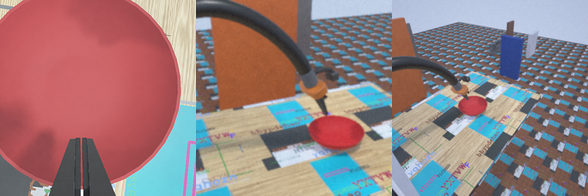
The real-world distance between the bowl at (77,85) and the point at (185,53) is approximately 13.2 cm.
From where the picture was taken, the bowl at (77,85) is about 22.4 cm away.
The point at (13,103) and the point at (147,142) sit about 13.7 cm from each other.
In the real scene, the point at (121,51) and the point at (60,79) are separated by 7.3 cm, point to point.
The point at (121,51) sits 22.6 cm from the camera.
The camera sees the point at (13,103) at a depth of 20.1 cm.
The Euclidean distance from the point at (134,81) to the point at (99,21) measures 7.5 cm.
